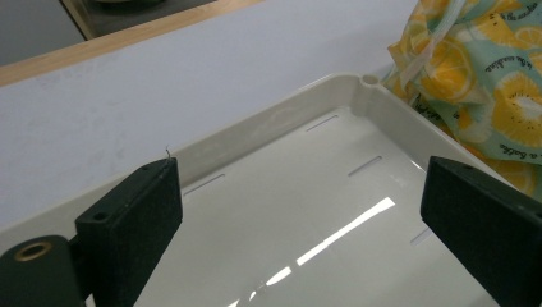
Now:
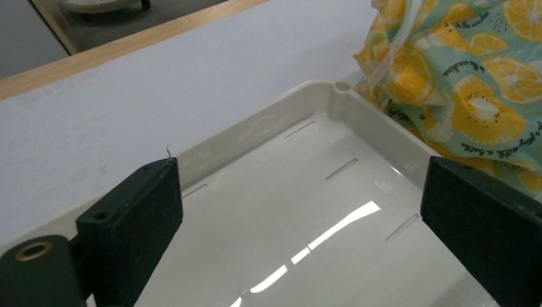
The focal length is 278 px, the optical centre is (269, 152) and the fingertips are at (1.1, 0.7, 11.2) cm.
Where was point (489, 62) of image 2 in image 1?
[534, 58]
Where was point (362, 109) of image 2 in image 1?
[390, 104]
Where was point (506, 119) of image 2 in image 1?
out of view
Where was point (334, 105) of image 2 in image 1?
[359, 99]
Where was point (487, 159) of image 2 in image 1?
[529, 163]
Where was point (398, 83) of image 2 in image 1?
[434, 78]
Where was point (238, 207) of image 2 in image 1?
[252, 200]
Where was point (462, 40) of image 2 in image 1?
[509, 33]
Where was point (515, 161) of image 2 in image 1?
out of view
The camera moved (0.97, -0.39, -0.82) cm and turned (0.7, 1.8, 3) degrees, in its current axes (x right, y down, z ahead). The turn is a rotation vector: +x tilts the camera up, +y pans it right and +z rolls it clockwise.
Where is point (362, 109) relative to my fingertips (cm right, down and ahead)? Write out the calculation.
Same point in image 1: (390, 104)
Lens distortion: small
Corrected for the turn = (390, 104) rotated by (-0.7, -1.8, -3) degrees = (377, 102)
Disparity in x = 377 - 362 = 15 px
Pixels from centre = 377 - 269 = 108 px
Depth = (focal length * move right - pixels from centre * move ahead) / disparity = (278 * 0.97 - 108 * (-0.82)) / 15 = (269.66 - (-88.56)) / 15 = 358.22 / 15 = 23.9 cm
Right of the camera = (x - centre x) * depth / focal length = (362 - 269) * 23.9 / 278 = 8.0 cm
Down from the camera = (y - centre y) * depth / focal length = (109 - 152) * 23.9 / 278 = -3.7 cm
From the fingertips = (right, down, depth) - fingertips = (8.0, -3.7, 23.9) - (1.1, 0.7, 11.2) = (6.9, -4.4, 12.7) cm
Would the fingertips close on that exact spot? no
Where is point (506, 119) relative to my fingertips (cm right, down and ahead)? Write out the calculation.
Same point in image 1: out of view, so can't triangulate
Estimated depth ≈ 16.8 cm
Right of the camera ≈ 14.5 cm
Down from the camera ≈ -2.0 cm
From the fingertips = (right, down, depth) - fingertips = (14.5, -2.0, 16.8) - (1.1, 0.7, 11.2) = (13.4, -2.7, 5.6) cm
Would the fingertips close on that exact spot? no
